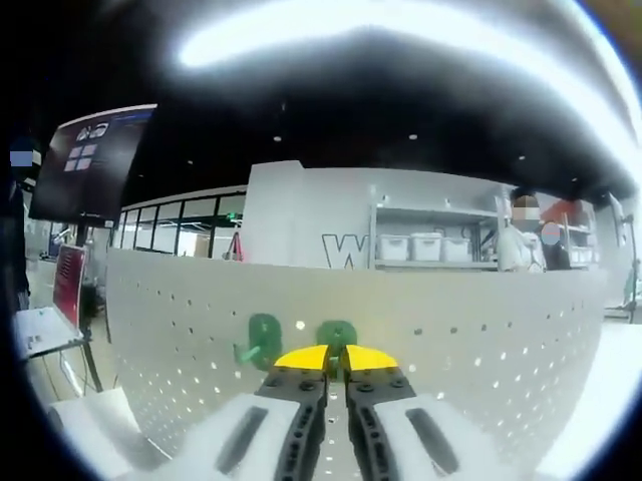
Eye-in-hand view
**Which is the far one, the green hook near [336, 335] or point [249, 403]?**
The green hook near [336, 335] is further away.

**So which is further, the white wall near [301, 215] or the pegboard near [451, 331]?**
The farther one is the white wall.

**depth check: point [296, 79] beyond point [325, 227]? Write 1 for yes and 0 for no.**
0

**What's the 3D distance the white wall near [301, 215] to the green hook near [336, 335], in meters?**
Looks like 2.79 m.

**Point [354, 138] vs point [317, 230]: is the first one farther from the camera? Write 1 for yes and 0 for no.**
0

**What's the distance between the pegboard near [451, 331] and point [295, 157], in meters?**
I get 3.02 m.

